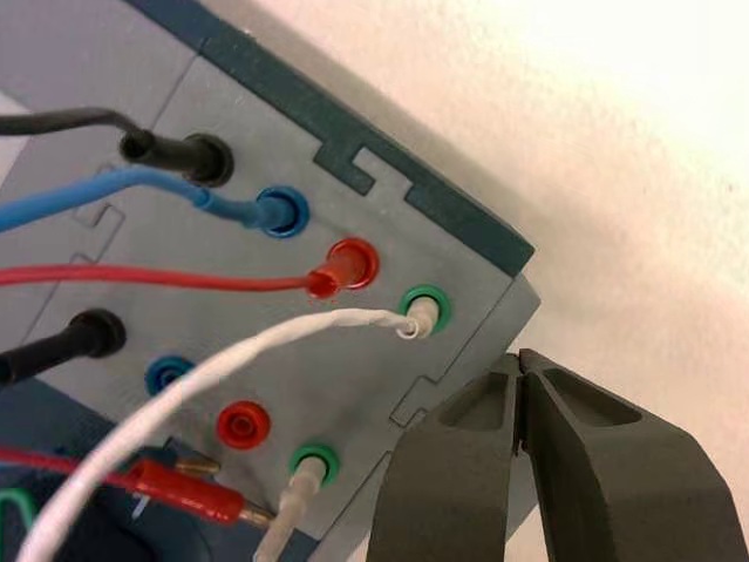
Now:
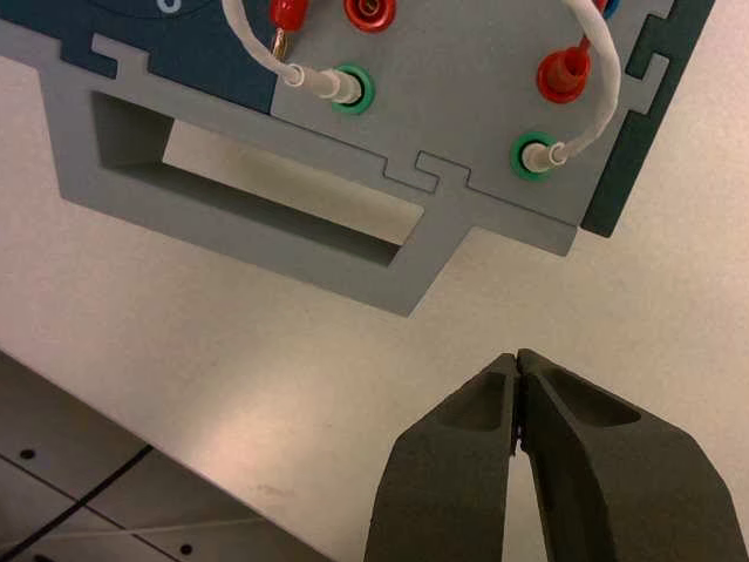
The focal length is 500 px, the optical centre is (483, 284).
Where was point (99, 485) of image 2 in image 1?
out of view
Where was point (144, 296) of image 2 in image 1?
out of view
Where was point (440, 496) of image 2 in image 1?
on the gripper
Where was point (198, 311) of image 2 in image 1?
out of view
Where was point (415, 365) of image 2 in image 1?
out of view
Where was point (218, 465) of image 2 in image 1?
out of view
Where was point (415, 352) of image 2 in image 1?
out of view
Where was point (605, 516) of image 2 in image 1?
on the gripper
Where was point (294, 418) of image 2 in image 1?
out of view
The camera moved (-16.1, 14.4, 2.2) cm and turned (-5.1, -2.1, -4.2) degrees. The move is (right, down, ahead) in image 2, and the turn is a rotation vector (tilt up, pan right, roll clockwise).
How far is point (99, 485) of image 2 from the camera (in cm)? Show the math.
In image 1: out of view, so can't triangulate
Depth ≈ 40.3 cm
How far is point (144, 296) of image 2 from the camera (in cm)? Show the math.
In image 1: out of view, so can't triangulate
Depth ≈ 25.8 cm
